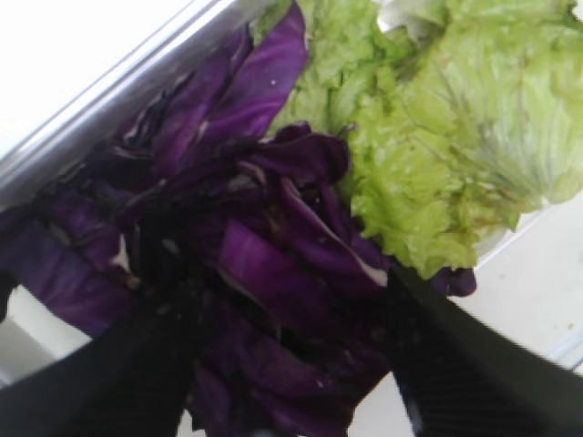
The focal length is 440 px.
Question: For this image, determine the depth of point (483, 374). (in cm)
Answer: About 6.8 cm

Question: please estimate depth for point (225, 65)
(in cm)
Answer: About 12.6 cm

Question: What distance separates point (120, 270) from the camera? (in cm)
Answer: About 13.5 cm

Question: If I'm looking through this camera, how far away is point (388, 61)? (in cm)
Answer: About 12.9 cm

Question: Answer this for the image: point (64, 265) closer to the camera than point (434, 404)? Return a boolean.
Answer: False

